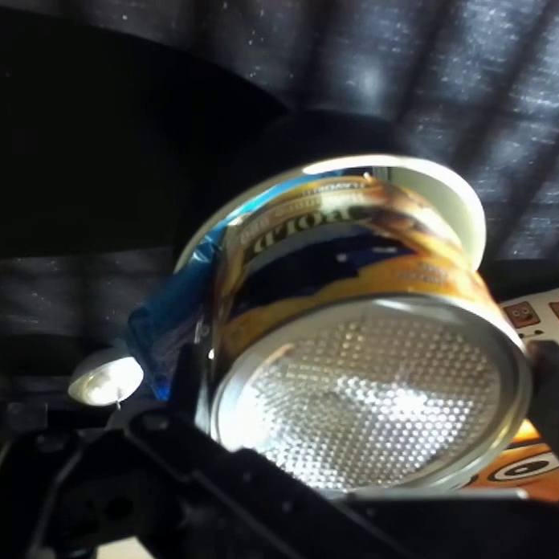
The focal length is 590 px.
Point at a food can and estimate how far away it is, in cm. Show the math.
Location: (369, 352)
Edge pixels: (212, 330), (512, 330)
Span in the image = 512 − 212 = 300 px
Actual span ≈ 7.4 cm
Depth = focal length × actual span ÷ span in the image = 590 × 7.4 ÷ 300 = 14.6 cm
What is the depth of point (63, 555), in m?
0.095
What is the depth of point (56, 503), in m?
0.092
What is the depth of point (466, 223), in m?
0.203
